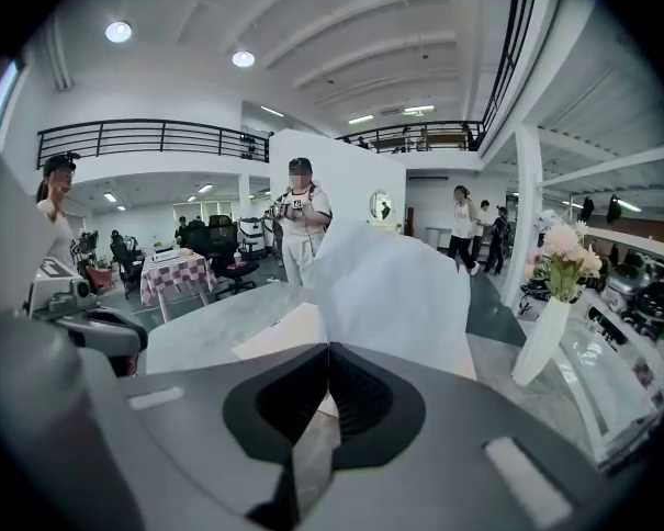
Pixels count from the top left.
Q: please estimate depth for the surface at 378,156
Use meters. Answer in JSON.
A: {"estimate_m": 2.88}
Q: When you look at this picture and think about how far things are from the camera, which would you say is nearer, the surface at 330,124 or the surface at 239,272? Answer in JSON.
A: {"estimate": "surface at 239,272"}
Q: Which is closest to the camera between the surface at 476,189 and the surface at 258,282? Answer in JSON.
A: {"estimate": "surface at 258,282"}
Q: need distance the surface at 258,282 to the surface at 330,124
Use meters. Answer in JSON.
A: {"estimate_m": 8.27}
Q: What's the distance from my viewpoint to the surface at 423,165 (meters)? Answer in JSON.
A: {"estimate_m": 3.53}
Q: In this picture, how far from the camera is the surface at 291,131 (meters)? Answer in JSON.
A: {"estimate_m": 3.73}
